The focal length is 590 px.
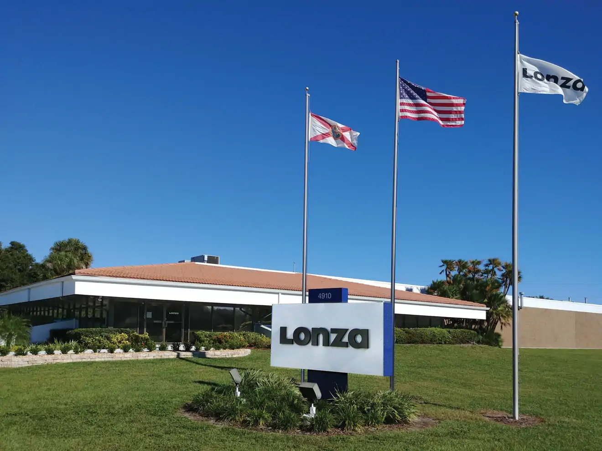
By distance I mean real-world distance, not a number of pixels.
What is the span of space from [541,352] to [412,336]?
10010mm

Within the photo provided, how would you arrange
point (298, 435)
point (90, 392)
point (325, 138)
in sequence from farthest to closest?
1. point (325, 138)
2. point (90, 392)
3. point (298, 435)

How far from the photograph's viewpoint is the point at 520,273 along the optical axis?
53.4m

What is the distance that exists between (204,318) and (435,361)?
11353 millimetres

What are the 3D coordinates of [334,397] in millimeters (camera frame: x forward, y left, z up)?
(12367, -709, -3595)

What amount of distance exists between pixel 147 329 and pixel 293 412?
17641 millimetres

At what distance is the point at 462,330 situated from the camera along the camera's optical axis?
119 feet

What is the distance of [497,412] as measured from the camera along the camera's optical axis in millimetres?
14062

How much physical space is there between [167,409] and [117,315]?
15.8 meters

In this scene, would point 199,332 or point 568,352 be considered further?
point 568,352

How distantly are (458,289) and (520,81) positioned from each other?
34.1 meters

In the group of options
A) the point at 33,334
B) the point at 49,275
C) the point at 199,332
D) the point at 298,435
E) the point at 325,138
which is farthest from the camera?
the point at 49,275

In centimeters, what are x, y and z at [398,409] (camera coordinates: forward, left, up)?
(1193, -197, -372)

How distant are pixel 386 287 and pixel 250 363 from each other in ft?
85.2

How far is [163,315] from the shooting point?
92.9 feet

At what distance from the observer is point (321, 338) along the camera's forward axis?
12750mm

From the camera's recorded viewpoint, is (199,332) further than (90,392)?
Yes

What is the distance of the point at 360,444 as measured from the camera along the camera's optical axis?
1005 cm

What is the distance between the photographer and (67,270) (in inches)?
1844

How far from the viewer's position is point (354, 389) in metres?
16.0

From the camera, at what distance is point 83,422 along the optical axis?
11.3 m

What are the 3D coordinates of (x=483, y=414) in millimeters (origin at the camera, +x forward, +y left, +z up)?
(13555, -4170, -4337)

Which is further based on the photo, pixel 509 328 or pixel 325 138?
pixel 509 328
